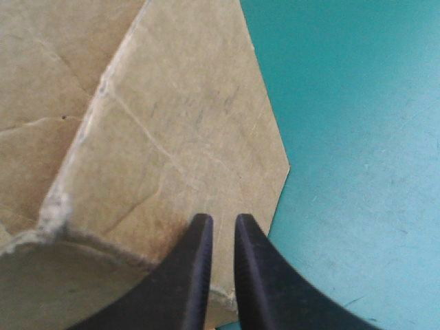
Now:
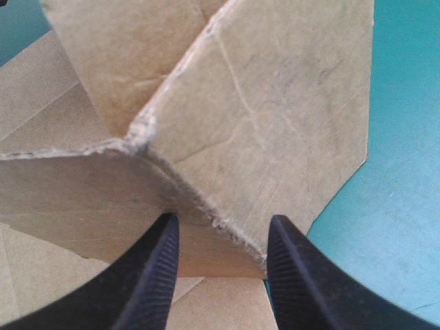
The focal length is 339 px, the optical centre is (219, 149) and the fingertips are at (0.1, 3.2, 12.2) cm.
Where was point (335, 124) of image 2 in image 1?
[252, 145]
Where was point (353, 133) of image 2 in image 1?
[270, 148]
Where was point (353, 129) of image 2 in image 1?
[270, 144]
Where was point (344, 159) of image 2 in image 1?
[272, 174]
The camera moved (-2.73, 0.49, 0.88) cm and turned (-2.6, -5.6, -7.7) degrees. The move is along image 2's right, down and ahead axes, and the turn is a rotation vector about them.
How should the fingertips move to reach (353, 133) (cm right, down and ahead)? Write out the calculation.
Same point in image 1: (270, 148)
Lens distortion: small
With the camera's turn undone = (270, 148) rotated by (2.6, 5.6, 7.7) degrees = (305, 142)
Shift in x = 305 − 353 = -48 px
Pixels from centre = 305 − 219 = 86 px
Depth = (focal length × move right − pixels from centre × move ahead) / shift = (339 × (-2.73) − 86 × 0.88) / (-48) = (-925.47 − 75.68) / (-48) = -1001.15 / (-48) = 20.9 cm
Right of the camera = (x − centre x) × depth / focal length = (353 − 219) × 20.9 / 339 = 8.3 cm
Down from the camera = (y − centre y) × depth / focal length = (133 − 149) × 20.9 / 339 = -1.0 cm
From the fingertips = (right, down, depth) − fingertips = (8.3, -1.0, 20.9) − (0.1, 3.2, 12.2) = (8.2, -4.2, 8.7) cm
Between the fingers? no
